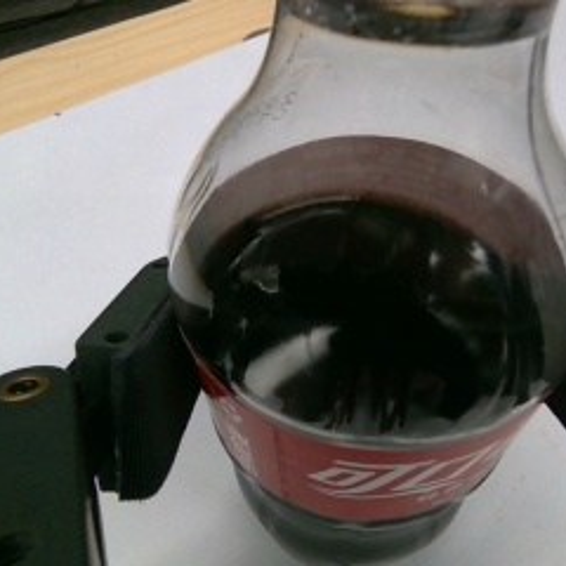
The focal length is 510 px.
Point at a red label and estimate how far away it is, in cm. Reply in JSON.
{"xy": [350, 482], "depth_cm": 7.8}
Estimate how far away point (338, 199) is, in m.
0.068
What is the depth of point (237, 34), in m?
0.335
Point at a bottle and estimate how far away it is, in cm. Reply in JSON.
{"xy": [385, 274], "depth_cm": 6.7}
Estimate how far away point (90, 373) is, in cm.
7.4
